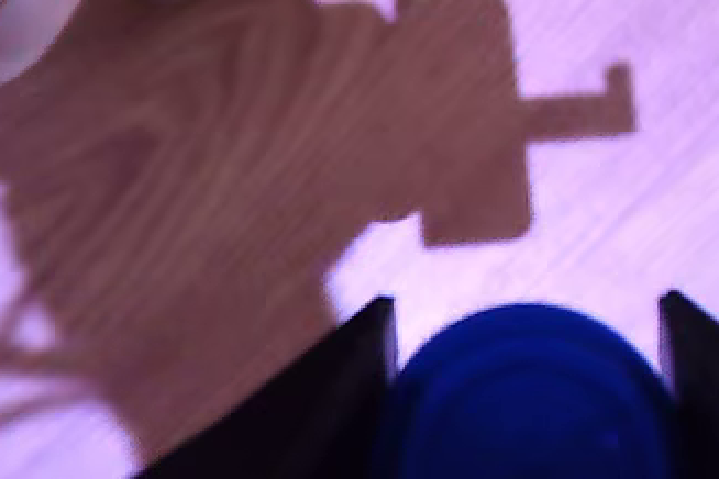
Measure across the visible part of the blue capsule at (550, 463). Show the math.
True size ≈ 3.1 cm
Edges: (372, 463), (678, 463)
Size in the image = 678 - 372 = 306 px
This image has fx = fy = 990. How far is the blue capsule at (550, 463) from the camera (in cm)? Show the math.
Distance = focal length · true size / size in the image = 990 · 3.1 / 306 = 10.0 cm
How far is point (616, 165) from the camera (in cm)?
28.3
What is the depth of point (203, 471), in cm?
8.5
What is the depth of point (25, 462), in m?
0.254
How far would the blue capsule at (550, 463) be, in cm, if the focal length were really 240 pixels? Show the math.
Distance = focal length · true size / size in the image = 240 · 3.1 / 306 = 2.4 cm
